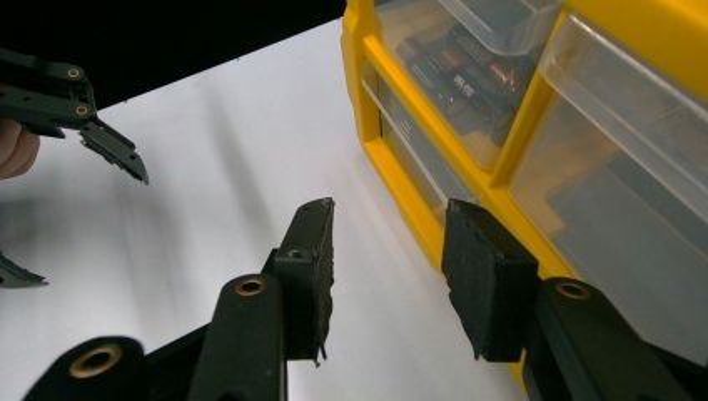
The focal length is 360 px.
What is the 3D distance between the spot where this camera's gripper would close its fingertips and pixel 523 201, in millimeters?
69

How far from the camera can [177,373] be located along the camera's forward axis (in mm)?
63

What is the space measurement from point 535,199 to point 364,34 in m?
0.14

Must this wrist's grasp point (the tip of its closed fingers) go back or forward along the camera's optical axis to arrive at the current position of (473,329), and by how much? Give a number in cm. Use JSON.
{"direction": "back", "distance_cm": 2.9}

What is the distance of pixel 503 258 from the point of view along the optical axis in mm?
71

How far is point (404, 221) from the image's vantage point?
0.912ft

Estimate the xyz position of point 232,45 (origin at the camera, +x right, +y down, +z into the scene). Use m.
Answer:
(-0.328, -0.426, 0.988)

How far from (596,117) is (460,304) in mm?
55

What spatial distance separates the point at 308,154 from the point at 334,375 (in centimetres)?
18.2

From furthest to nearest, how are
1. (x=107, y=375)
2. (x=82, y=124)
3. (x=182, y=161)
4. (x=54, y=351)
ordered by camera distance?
(x=182, y=161) > (x=54, y=351) > (x=82, y=124) > (x=107, y=375)

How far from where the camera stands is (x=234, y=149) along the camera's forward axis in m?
0.34

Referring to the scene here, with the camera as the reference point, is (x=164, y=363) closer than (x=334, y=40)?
Yes

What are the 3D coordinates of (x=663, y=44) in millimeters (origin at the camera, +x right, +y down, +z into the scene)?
(60, -31, 70)

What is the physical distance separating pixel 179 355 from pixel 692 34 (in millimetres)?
109

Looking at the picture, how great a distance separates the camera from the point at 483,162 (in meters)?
0.16

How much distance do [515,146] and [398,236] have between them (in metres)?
0.16

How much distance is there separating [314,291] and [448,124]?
123 mm

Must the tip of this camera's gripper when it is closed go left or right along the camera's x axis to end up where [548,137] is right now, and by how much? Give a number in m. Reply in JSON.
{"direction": "right", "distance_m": 0.056}

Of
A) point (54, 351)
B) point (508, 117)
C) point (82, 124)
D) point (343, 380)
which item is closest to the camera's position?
point (508, 117)

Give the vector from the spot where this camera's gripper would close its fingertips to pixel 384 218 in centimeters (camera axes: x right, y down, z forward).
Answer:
(1.6, 0.5, 17.5)

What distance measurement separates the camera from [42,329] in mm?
270

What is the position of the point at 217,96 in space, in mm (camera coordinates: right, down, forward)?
(-139, -109, 373)

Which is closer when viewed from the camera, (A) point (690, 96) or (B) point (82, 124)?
(A) point (690, 96)

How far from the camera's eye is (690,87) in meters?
0.07

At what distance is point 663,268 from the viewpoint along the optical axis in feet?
0.32

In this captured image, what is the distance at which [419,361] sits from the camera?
0.23m
